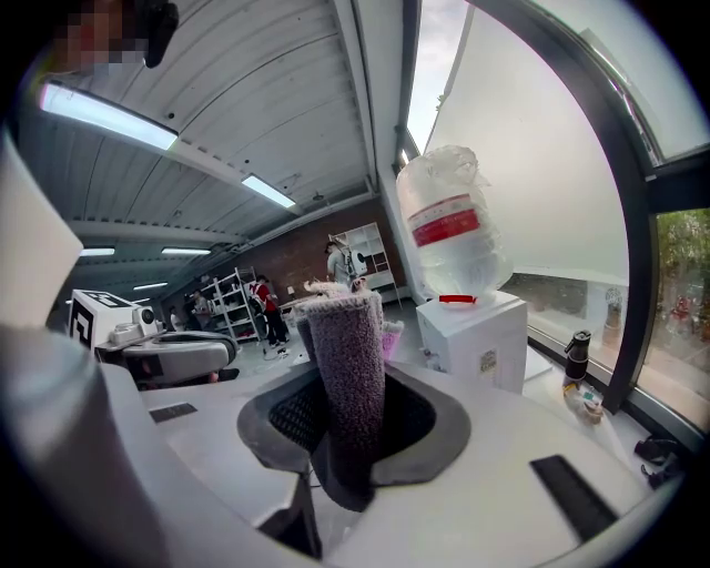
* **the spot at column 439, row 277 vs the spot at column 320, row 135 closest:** the spot at column 439, row 277
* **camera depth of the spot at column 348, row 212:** 3.71 metres
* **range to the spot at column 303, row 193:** 3.20 metres
